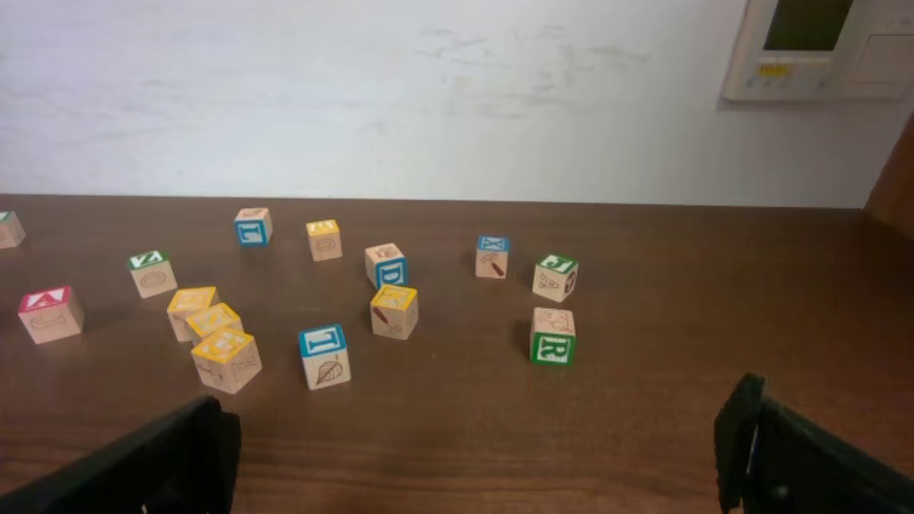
Moving straight along its axis, the tool tip reaches the level of the cube near x=322, y=341 after 19.8cm.
The horizontal offset in the image from the tool tip to the cube near x=322, y=341 is 9.3cm left.
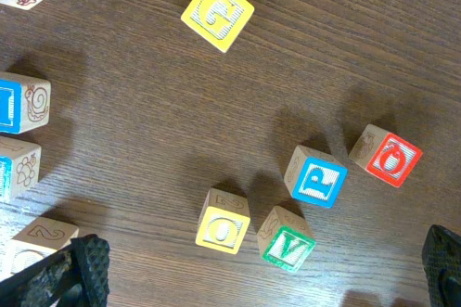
Moving straight along its axis, the tool tip reaches the level of the cube near x=217, y=13 after 11.2cm.
The horizontal offset in the image from the tool tip to the cube near x=217, y=13 is 2.1cm left.
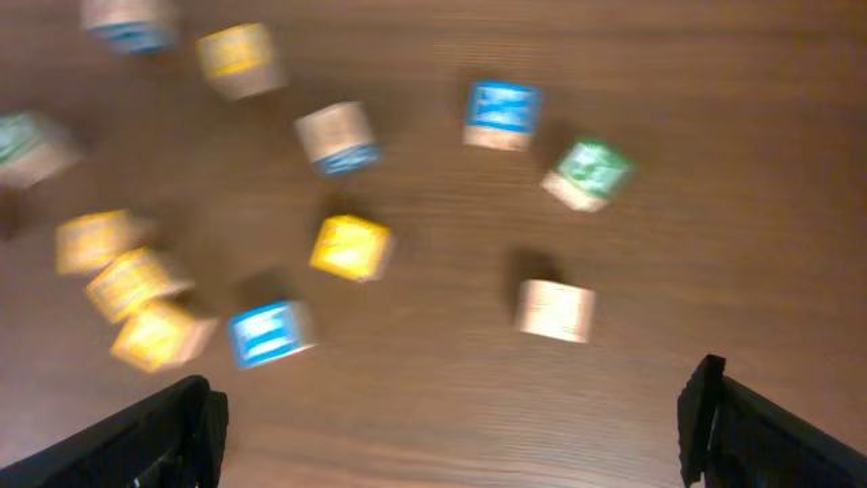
Moving straight along its axis, the tool tip reaches the level of the green cube near x=588, y=175 after 18.6cm.
The horizontal offset in the image from the tool tip to the green cube near x=588, y=175 is 9.4cm right.
